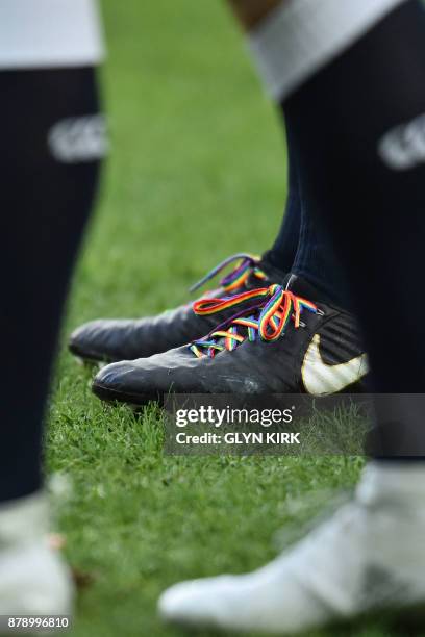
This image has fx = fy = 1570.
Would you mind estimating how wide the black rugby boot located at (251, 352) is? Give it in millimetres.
107 mm

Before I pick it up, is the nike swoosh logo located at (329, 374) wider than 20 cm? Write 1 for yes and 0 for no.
0

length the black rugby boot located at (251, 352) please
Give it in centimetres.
29.2 cm

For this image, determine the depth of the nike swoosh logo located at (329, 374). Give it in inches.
67.7 in

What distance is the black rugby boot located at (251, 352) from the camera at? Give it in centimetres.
171.7 cm

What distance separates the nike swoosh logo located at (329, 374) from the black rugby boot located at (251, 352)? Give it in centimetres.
8.9 cm

